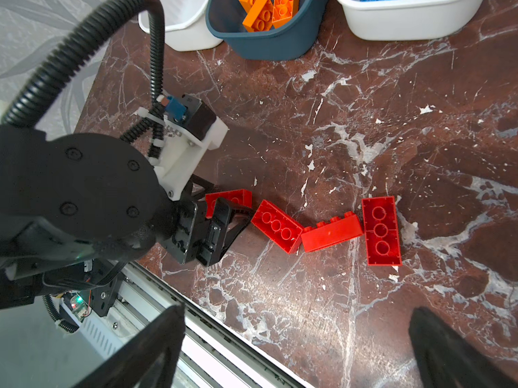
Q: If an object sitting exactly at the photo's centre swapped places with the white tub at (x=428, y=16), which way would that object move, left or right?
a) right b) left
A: a)
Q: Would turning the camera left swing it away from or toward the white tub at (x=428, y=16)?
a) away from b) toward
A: a)
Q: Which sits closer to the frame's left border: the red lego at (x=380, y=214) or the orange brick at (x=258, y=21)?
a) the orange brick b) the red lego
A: a)
